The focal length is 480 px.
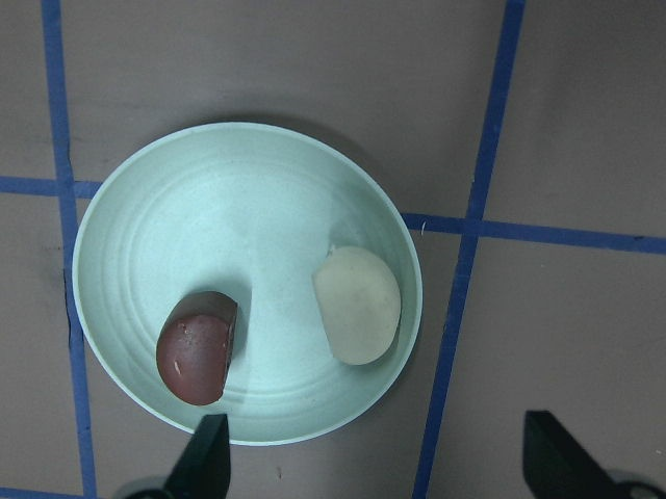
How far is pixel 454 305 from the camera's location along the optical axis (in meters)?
0.300

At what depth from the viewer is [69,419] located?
0.333 meters

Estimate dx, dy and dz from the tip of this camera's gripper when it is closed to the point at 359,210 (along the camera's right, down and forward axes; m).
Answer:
(0.001, -0.080, 0.116)

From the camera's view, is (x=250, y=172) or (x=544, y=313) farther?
(x=544, y=313)

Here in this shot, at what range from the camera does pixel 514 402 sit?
1.053 feet

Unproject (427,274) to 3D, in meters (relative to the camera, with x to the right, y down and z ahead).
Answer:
(0.055, 0.016, 0.294)

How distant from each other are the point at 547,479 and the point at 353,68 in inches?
8.27

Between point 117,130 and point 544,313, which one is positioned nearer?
point 117,130

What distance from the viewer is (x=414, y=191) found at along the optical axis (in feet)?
0.912

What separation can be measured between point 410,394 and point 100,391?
0.209m

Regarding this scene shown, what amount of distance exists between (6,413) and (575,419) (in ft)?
1.284

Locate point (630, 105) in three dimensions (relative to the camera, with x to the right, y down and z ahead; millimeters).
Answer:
(159, -78, 261)

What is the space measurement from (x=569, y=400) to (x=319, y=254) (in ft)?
0.638

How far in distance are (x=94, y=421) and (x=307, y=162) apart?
237mm

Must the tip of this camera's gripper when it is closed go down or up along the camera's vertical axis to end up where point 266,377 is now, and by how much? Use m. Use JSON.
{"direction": "down", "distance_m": 0.026}

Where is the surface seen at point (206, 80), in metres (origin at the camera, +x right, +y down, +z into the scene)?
(-0.071, -0.091, 0.261)

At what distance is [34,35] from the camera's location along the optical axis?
25.6cm

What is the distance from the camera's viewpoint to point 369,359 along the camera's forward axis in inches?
10.44

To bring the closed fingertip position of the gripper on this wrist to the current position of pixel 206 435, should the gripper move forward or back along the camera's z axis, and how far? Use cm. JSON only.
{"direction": "back", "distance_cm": 3.0}

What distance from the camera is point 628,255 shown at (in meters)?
0.287

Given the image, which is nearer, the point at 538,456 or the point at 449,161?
the point at 538,456

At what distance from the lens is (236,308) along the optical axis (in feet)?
0.963

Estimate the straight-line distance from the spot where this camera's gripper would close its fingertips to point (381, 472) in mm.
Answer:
208

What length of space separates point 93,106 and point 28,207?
2.96 inches

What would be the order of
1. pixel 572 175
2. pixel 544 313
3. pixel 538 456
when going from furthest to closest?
1. pixel 544 313
2. pixel 572 175
3. pixel 538 456

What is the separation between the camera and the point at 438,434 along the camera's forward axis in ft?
1.084

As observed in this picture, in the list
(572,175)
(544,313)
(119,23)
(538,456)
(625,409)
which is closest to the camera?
(538,456)
